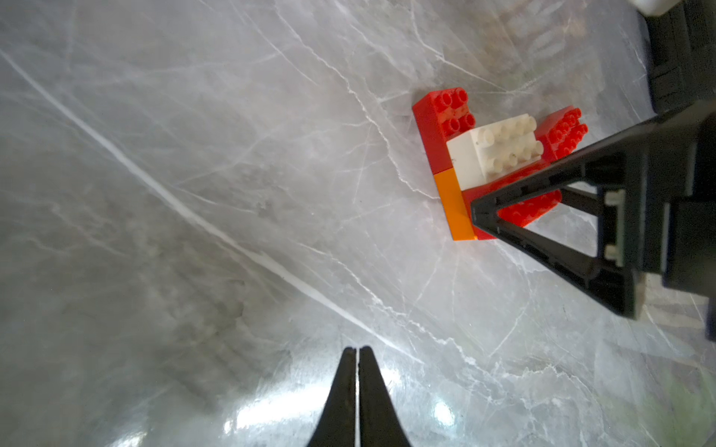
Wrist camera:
Input: How wide must the gripper open to fit around the block at [498, 148]? Tell me briefly.
Output: 3.1 cm
Input: Say the depth of the block at [498, 148]. Tell me briefly.
Output: 15.7 cm or so.
